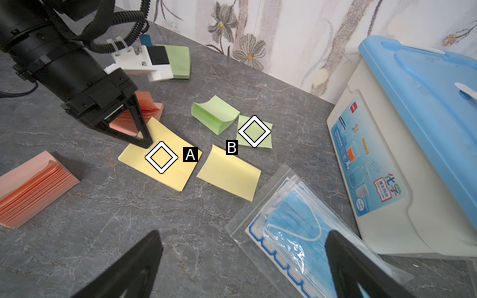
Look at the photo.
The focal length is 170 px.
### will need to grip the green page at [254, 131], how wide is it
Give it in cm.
7.8

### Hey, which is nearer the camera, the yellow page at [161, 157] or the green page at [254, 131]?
yellow page

